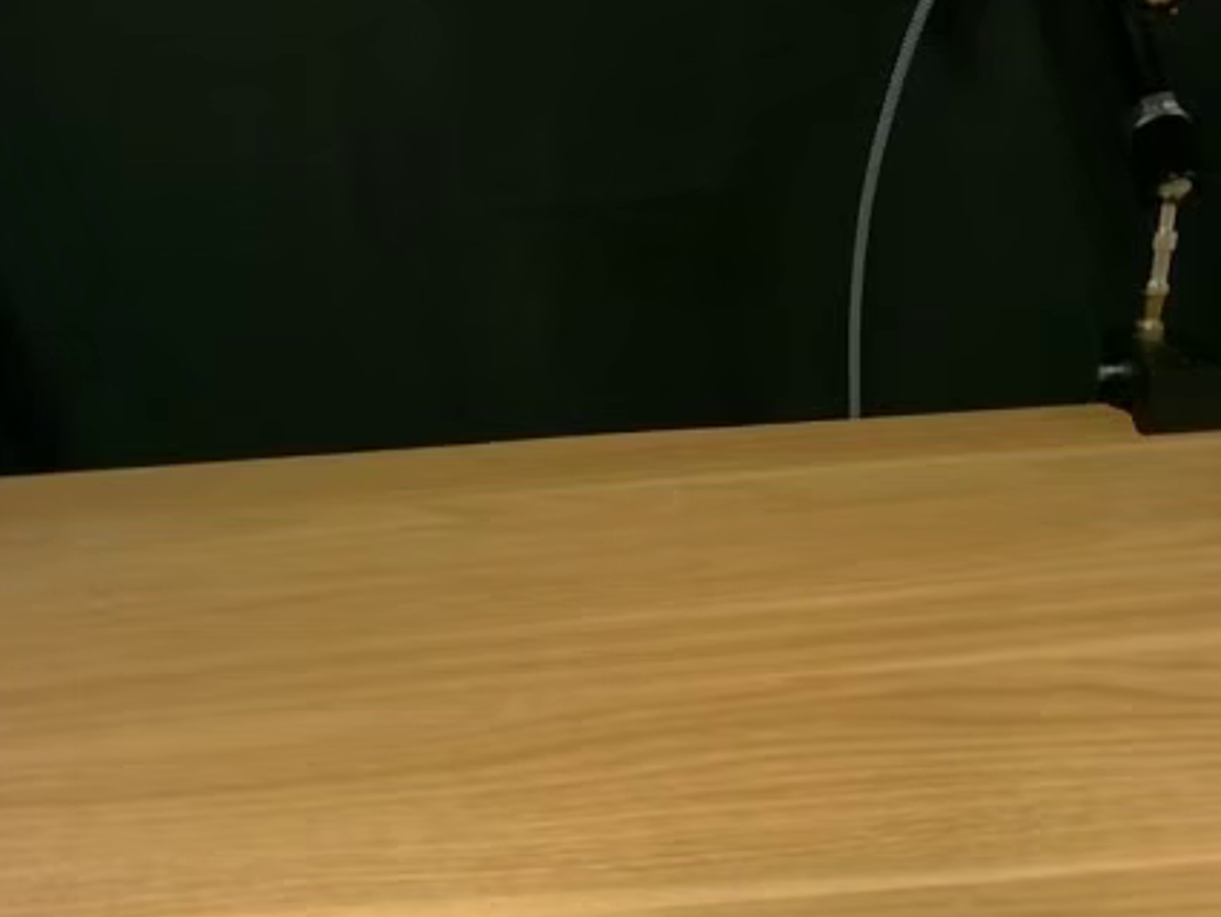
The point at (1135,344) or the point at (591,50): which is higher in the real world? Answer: The point at (591,50)
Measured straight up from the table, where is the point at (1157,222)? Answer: ~9.2 cm
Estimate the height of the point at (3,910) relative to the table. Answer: ~0.0 cm
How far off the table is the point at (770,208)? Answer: ~9.4 cm
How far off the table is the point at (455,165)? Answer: ~12.9 cm
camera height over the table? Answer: ~22.4 cm
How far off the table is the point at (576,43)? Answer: ~18.6 cm
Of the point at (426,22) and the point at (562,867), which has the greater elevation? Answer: The point at (426,22)
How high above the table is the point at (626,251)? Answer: ~7.5 cm
